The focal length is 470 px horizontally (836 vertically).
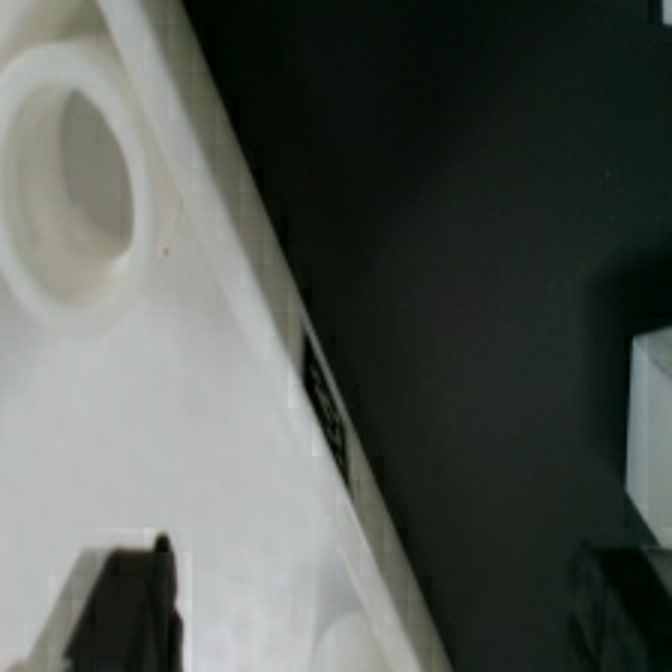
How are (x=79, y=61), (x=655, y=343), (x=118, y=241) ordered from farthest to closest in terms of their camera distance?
(x=655, y=343), (x=118, y=241), (x=79, y=61)

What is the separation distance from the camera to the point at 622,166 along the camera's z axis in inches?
5.10

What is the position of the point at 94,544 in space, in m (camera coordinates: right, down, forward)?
(-0.074, 0.036, 0.143)

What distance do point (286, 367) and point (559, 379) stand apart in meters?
0.087

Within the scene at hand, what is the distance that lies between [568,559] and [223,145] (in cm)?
13.0

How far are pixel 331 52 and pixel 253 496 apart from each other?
7.6 centimetres

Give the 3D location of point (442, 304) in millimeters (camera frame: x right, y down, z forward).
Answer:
(29, -4, 134)

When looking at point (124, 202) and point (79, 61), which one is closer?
point (79, 61)

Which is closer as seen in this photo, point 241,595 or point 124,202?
point 124,202

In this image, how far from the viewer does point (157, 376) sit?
13.3cm

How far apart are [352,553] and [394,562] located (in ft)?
0.089

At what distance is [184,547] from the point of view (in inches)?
5.72

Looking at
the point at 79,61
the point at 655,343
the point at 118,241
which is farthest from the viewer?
the point at 655,343

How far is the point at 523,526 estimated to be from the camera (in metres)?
0.152

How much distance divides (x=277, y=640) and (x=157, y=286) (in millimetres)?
75

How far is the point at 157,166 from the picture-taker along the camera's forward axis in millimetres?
96

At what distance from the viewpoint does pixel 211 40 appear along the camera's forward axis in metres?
0.116

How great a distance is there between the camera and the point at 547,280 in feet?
0.443

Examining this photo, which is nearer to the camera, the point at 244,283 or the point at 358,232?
the point at 244,283

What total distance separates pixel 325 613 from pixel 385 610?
42mm

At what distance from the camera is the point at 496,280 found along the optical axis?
5.28 inches

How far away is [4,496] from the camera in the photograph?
13.8cm

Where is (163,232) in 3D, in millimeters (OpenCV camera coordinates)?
(-38, -12, 102)
